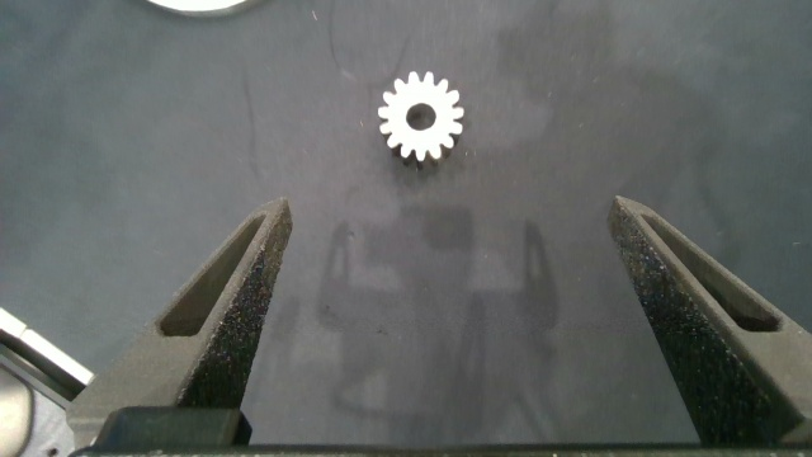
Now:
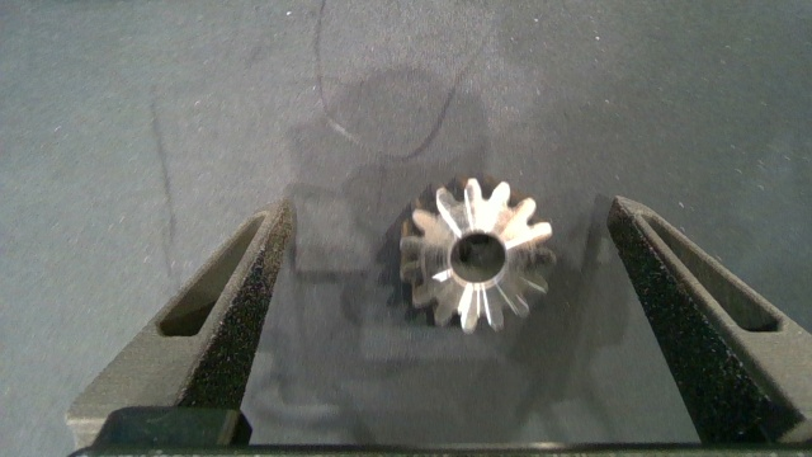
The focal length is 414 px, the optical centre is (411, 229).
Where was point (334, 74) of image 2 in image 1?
[341, 44]
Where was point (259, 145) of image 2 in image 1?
[302, 87]
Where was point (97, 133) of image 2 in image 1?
[214, 91]
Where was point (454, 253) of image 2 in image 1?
[410, 119]
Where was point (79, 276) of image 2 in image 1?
[201, 175]
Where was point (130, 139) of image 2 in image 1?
[232, 92]
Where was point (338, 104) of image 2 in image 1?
[344, 60]
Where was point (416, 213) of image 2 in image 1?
[386, 96]
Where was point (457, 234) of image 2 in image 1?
[408, 105]
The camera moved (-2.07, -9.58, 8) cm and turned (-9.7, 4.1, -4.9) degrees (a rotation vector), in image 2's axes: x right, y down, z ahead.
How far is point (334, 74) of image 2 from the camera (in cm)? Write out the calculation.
Same point in image 1: (341, 44)
Lens distortion: small
Without the rotation = (341, 44) rotated by (9.7, -4.1, 4.9) degrees = (323, -59)
Disparity in y = -59 - 74 = -133 px
Pixels from centre = -59 - 229 = -288 px
Depth = (focal length × move down - pixels from centre × move ahead) / disparity = (414 × (-9.58) - (-288) × 8) / (-133) = (-3966.12 - (-2304)) / (-133) = -1662.12 / (-133) = 12.5 cm
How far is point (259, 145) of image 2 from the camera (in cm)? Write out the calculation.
Same point in image 1: (302, 87)
Lens distortion: small
Without the rotation = (302, 87) rotated by (9.7, -4.1, 4.9) degrees = (277, -13)
Disparity in y = -13 - 145 = -158 px
Pixels from centre = -13 - 229 = -242 px
Depth = (focal length × move down - pixels from centre × move ahead) / disparity = (414 × (-9.58) - (-242) × 8) / (-158) = (-3966.12 - (-1936)) / (-158) = -2030.12 / (-158) = 12.8 cm
